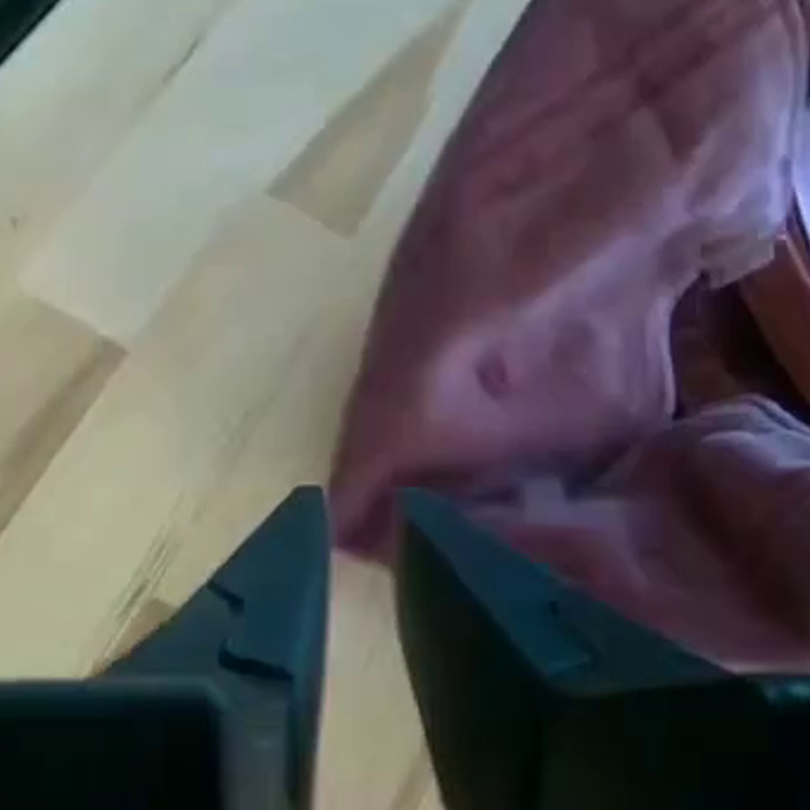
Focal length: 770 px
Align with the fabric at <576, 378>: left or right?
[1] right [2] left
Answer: [1]
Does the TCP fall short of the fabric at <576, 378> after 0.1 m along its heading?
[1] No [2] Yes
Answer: [1]
